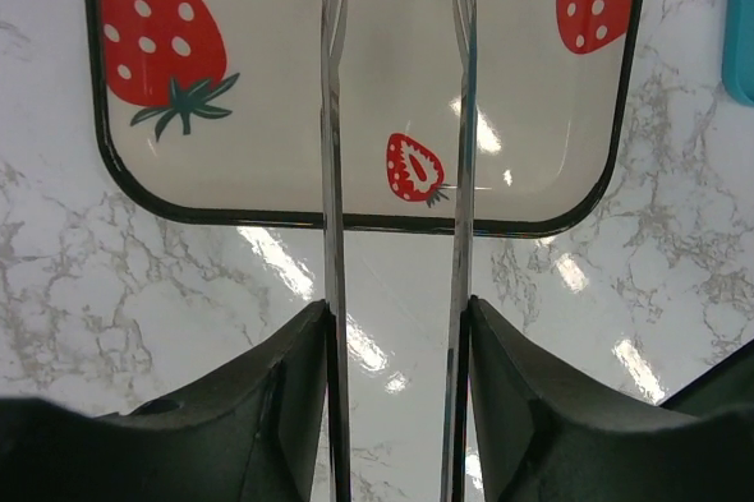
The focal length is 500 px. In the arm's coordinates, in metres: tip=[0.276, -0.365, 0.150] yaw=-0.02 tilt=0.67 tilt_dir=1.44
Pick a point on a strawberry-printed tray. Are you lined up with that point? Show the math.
Strawberry-printed tray: at (206, 44)
Going straight down, the gripper lands at: (378, 230)
Offset right in the image ≈ -0.085 m
Offset up in the image ≈ 0.098 m
Image right, in the arm's axes = (cos(yaw), sin(yaw)) = (cos(-0.02), sin(-0.02)) = (1.000, -0.020)
Image up, in the arm's axes = (-sin(yaw), cos(yaw)) = (0.020, 1.000)
Move = offset right · image right + offset up · image up = -0.085 · (1.000, -0.020) + 0.098 · (0.020, 1.000) = (-0.083, 0.100) m
New position = tip + move = (0.276, -0.365) + (-0.083, 0.100) = (0.193, -0.265) m
Distance to move = √((-0.083)² + 0.100²) = 0.130 m
Lined up (within 0.02 m)? 0.130 ≥ 0.02, so no
